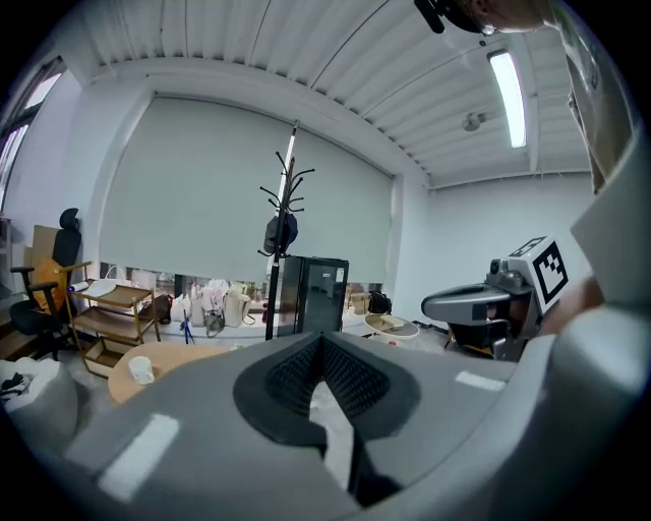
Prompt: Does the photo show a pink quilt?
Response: no

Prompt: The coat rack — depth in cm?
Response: around 97 cm

